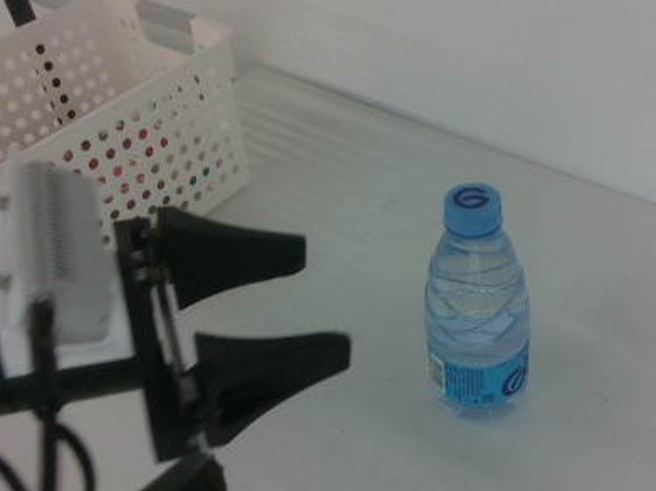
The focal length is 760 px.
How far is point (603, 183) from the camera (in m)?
0.678
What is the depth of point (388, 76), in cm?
76.7
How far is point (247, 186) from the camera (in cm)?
71.8
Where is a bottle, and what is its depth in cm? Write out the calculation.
Location: (475, 284)
Endpoints: (425, 302), (527, 302)
Apparent size = 527 − 425 = 102 px
Actual size ≈ 6.0 cm
Distance = focal length × actual size / apparent size = 760 × 6.0 / 102 = 44.7 cm
